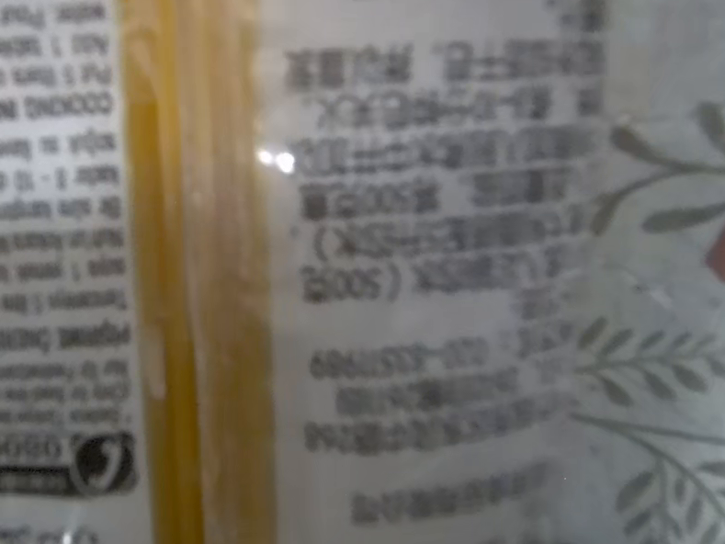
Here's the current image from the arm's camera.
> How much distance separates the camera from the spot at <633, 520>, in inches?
4.1 in.
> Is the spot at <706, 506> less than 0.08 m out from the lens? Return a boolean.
False
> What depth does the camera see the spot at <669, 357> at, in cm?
9.8 cm.
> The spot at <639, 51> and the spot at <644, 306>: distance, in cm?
3.2 cm.
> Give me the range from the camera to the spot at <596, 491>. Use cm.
10.2 cm.
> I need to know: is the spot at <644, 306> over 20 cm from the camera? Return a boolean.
False
